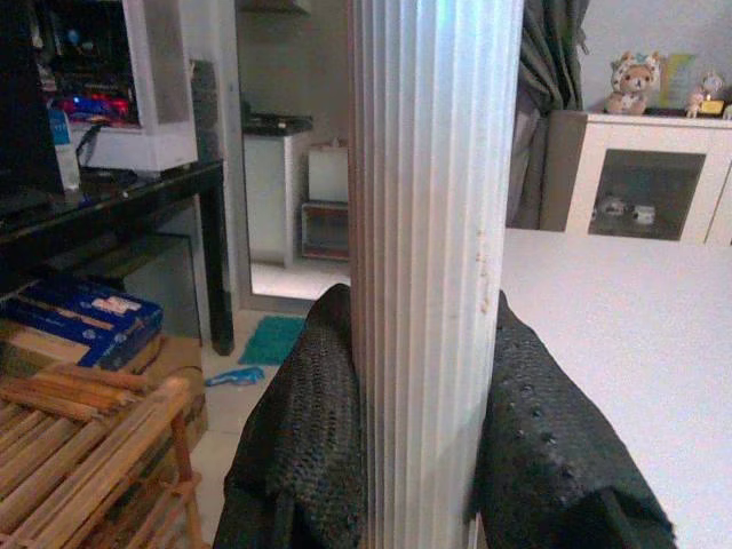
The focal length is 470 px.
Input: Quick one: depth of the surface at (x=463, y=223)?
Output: Its depth is about 6.0 cm.
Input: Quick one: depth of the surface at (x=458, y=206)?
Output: Its depth is about 6.0 cm.
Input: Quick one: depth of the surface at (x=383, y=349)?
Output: Its depth is about 6.5 cm.
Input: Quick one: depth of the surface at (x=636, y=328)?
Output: Its depth is about 50.9 cm.
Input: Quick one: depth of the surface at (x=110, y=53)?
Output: Its depth is about 114.2 cm.
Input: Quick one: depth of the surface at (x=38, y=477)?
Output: Its depth is about 58.5 cm.
